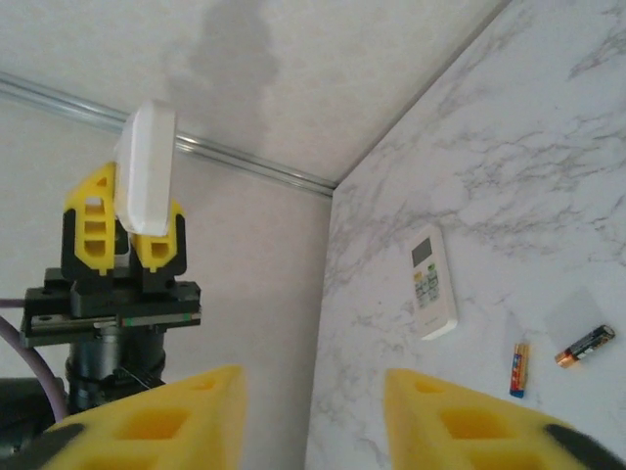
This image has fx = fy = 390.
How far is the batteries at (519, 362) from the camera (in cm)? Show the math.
Real span ≈ 4.4 cm
Edges: (517, 396), (521, 342)
Span in the image = √((521 − 517)² + (396 − 342)²) = 54 px
Depth = focal length × real span ÷ span in the image = 390 × 4.4 ÷ 54 = 31.8 cm
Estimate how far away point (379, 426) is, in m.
0.486
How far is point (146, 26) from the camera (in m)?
0.581
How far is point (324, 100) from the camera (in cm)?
68.1
